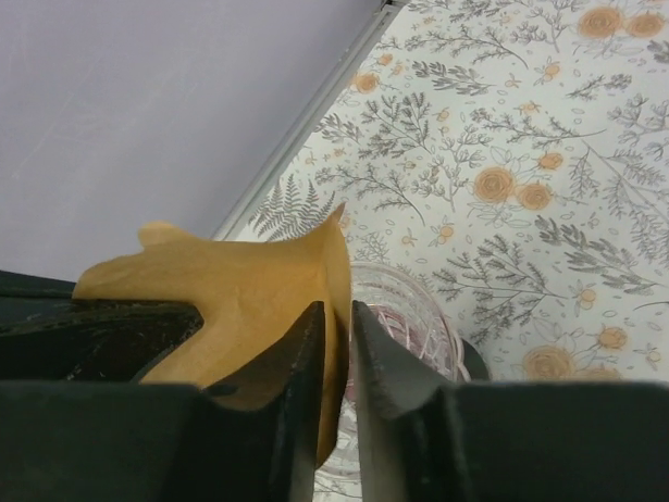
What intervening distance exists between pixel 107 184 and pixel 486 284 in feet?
1.417

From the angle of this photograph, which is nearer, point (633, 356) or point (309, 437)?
point (309, 437)

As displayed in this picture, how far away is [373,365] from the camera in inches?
3.49

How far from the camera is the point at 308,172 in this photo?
53.8 cm

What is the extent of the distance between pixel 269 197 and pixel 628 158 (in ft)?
1.281

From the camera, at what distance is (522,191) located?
410mm

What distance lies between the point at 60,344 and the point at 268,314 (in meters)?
0.069

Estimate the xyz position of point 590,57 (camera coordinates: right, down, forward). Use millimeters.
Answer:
(258, -196, 425)

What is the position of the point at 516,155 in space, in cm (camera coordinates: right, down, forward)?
(18.3, -9.6, 42.5)

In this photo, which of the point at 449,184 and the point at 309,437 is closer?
the point at 309,437

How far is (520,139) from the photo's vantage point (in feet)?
1.407

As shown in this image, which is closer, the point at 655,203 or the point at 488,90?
the point at 655,203

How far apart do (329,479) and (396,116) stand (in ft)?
1.311

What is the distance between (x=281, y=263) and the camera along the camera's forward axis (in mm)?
161

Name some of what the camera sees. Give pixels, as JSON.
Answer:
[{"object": "dripper", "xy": [412, 330]}]

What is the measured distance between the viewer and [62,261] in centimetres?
50.4

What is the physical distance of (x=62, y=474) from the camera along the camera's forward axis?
0.097 feet

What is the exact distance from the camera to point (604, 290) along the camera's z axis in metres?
0.351
